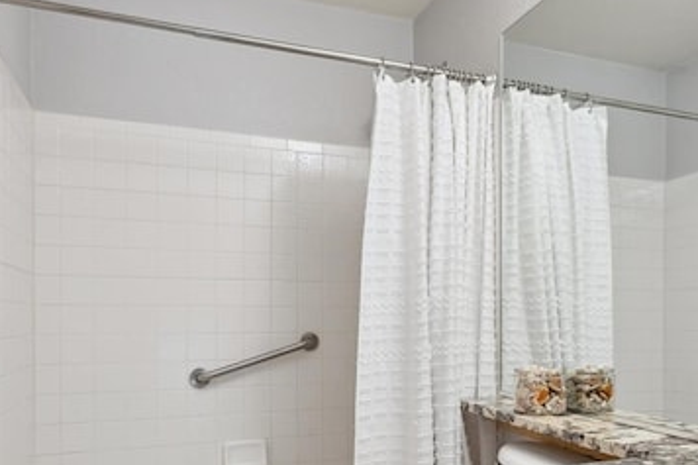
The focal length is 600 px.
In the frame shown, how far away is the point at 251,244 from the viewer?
2.60 m

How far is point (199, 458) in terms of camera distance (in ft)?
7.92

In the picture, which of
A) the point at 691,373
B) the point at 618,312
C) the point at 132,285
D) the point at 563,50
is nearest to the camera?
the point at 691,373

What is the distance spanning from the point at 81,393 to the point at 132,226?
664 mm

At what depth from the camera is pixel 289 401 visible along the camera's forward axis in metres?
2.54

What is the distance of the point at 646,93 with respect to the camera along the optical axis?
4.55 feet

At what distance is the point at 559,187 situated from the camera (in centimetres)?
176

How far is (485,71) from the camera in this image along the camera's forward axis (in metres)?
2.18

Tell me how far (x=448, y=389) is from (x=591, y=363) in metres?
0.47

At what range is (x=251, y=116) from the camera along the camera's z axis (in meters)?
2.67

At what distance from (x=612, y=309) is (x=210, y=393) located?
166 cm

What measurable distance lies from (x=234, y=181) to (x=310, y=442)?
1.15m

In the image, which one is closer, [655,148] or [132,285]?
[655,148]

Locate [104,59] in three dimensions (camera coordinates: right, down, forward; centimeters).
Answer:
(-92, -64, 253)

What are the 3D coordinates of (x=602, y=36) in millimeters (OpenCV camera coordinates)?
(672, -510, 1583)

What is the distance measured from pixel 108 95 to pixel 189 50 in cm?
36

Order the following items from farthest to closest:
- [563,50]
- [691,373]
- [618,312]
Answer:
1. [563,50]
2. [618,312]
3. [691,373]

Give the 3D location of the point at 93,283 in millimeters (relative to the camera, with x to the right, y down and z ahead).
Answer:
(-962, 208, 2413)

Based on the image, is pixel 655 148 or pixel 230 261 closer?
pixel 655 148

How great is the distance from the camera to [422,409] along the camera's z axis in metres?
1.79

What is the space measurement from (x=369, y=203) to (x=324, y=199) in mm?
800

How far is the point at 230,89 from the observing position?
265cm

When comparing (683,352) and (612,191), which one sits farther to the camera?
(612,191)
